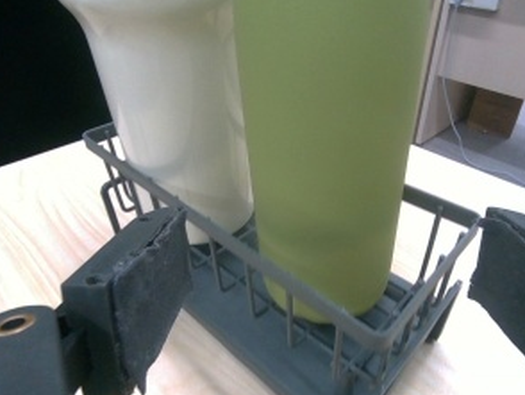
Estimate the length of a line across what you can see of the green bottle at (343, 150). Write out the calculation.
Actual size ≈ 6.3 cm
Opposite edges: (249, 150), (408, 150)
Size in pixels = 408 - 249 = 159 px
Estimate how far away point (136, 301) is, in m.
0.072
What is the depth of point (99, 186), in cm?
38.2
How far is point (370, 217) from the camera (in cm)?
15.8
